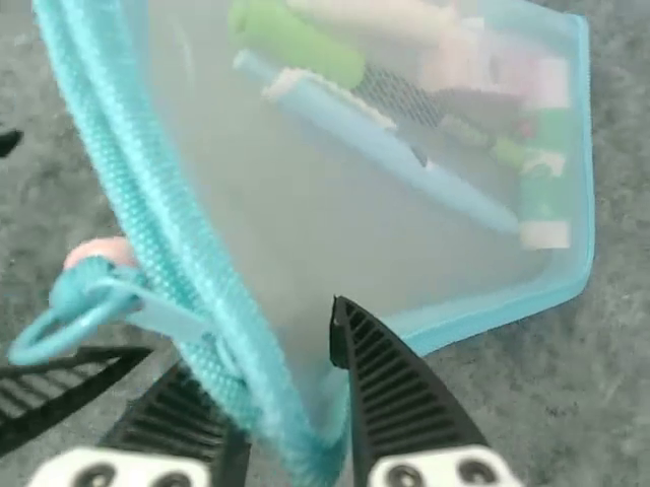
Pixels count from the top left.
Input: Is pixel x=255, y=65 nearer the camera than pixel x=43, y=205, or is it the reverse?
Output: Pixel x=255, y=65 is the nearer one.
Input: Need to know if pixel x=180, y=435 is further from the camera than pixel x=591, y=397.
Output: No
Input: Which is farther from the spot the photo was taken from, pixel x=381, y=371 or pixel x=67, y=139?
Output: The farther one is pixel x=67, y=139.
